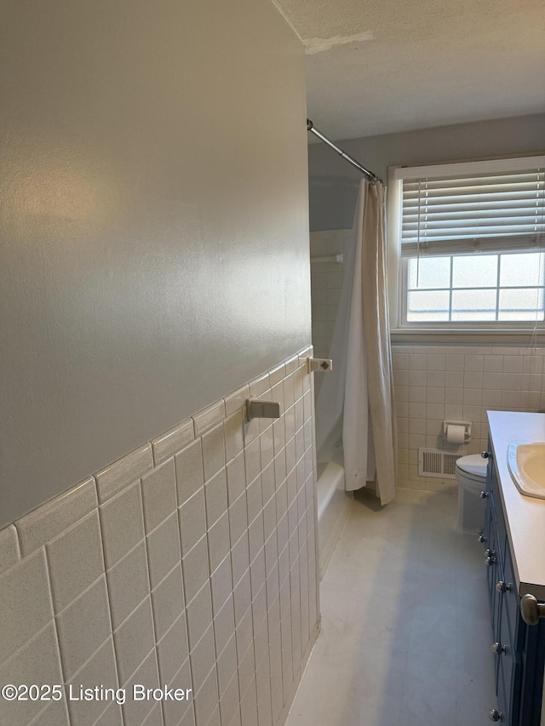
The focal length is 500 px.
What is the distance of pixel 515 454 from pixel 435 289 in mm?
1585

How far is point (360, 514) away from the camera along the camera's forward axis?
9.85ft

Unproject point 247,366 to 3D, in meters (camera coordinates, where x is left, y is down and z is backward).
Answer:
(0.07, 0.01, -1.33)

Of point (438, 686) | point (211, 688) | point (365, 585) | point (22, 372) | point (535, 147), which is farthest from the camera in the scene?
point (535, 147)

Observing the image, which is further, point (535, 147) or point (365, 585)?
point (535, 147)

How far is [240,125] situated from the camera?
1.26 m

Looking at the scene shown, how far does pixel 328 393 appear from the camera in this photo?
308 cm

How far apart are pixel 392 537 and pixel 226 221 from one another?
2171 mm

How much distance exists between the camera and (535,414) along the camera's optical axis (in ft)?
7.48

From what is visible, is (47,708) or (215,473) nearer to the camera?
(47,708)

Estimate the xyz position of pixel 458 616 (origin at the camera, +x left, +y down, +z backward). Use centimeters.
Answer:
(-80, 109, -213)

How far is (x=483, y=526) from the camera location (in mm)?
2490

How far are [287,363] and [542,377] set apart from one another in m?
1.97

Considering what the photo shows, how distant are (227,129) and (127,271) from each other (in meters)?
0.55

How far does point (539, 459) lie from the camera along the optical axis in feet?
5.97

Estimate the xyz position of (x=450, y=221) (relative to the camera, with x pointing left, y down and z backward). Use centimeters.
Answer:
(-108, -86, -302)

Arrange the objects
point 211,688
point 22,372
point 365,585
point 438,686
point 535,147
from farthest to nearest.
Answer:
point 535,147 > point 365,585 > point 438,686 > point 211,688 > point 22,372

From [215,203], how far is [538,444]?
4.90 feet

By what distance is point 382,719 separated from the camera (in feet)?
5.48

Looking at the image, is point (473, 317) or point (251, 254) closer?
point (251, 254)

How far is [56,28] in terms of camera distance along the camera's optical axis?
683 millimetres

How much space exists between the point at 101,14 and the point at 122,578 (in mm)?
902

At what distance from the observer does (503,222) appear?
293cm
